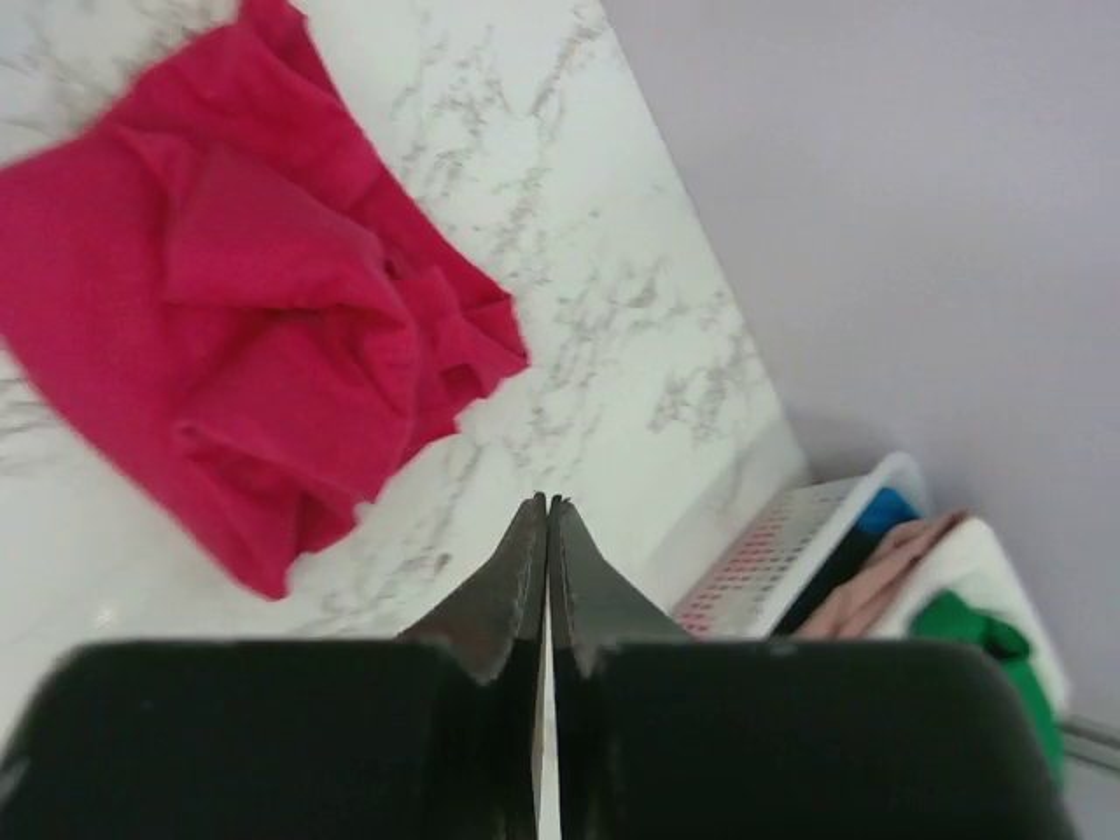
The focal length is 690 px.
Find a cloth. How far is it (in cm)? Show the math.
Position in the image: (231, 298)
Edge pixels: (105, 115), (381, 488)
Size in the image = sqrt((381 - 105)^2 + (488 - 115)^2) = 464 px
Real size ≈ 20.1 cm
Distance = focal length * real size / size in the image = 690 * 20.1 / 464 = 29.9 cm
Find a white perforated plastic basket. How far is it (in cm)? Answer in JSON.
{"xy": [748, 590], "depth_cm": 46.8}
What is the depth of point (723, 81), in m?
0.446
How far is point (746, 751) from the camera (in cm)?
3.1
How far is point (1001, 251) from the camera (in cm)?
39.4
